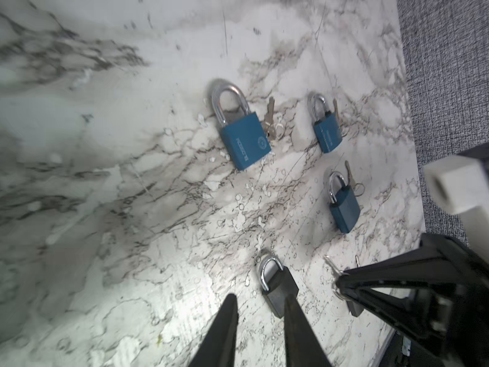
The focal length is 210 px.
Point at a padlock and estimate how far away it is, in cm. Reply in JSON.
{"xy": [280, 291], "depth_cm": 18.1}
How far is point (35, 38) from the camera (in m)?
0.103
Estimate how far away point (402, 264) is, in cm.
16.8
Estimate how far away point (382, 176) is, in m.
0.359
